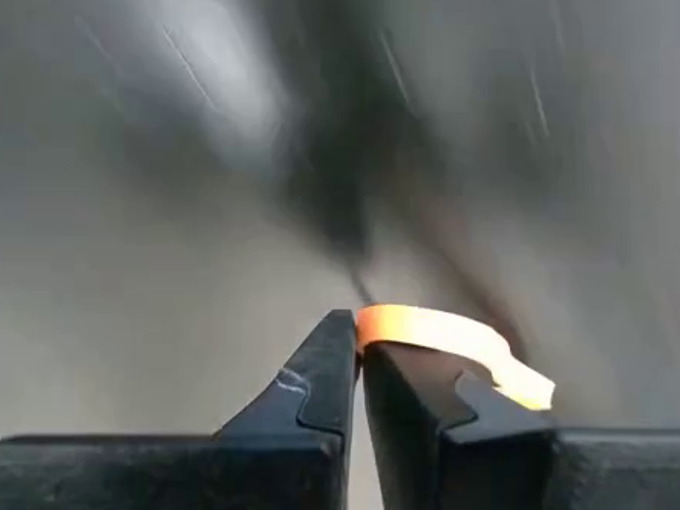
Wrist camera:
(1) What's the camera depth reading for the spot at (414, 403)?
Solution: I'd estimate 2.7 inches.
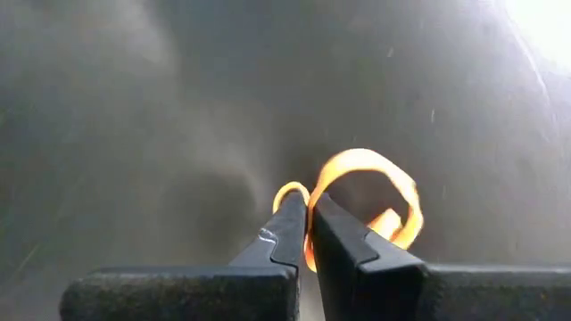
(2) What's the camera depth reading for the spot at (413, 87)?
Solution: I'd estimate 5.7 inches.
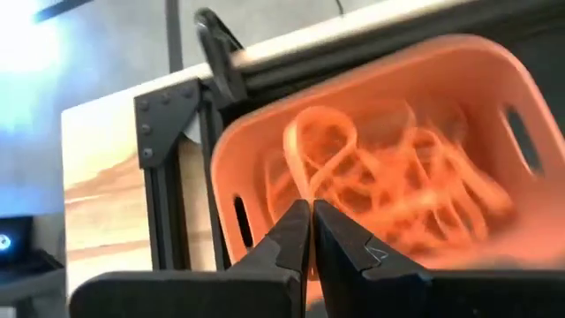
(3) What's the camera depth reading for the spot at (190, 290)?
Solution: I'd estimate 1.4 inches.
